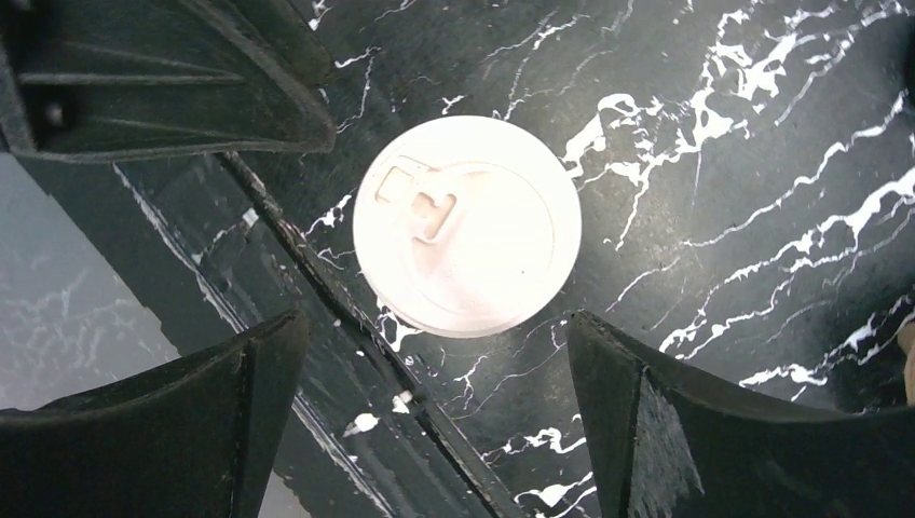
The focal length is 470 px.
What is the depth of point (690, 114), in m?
0.267
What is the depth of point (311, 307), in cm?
32.6
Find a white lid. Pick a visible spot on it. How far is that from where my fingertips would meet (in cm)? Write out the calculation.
Where the fingertips would meet: pixel (433, 319), depth ≈ 14.9 cm
White lid: pixel (468, 209), depth ≈ 18.2 cm
Forward = object depth − fingertip depth = 18.2 − 14.9 = 3.3 cm
Right of the fingertips ≈ 1.2 cm
Down from the fingertips ≈ -3.9 cm
Straight-line distance = √(forward² + right² + down²) = √(3.3² + 1.2² + (-3.9)²) = 5.2 cm
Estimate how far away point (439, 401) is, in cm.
32.2
